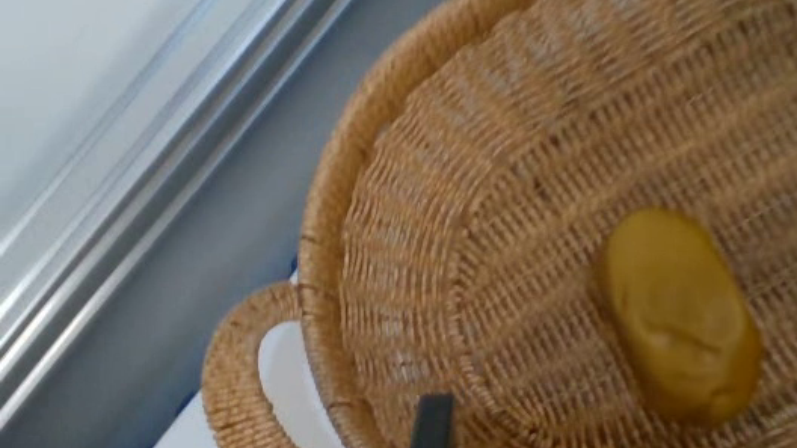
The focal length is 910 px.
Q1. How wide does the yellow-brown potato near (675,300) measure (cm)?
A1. approx. 4.8 centimeters

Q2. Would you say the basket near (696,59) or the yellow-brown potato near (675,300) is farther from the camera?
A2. the basket

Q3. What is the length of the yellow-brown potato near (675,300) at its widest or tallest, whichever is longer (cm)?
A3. approx. 9.0 centimeters

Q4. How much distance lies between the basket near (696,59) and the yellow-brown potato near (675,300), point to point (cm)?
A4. approx. 14.1 centimeters

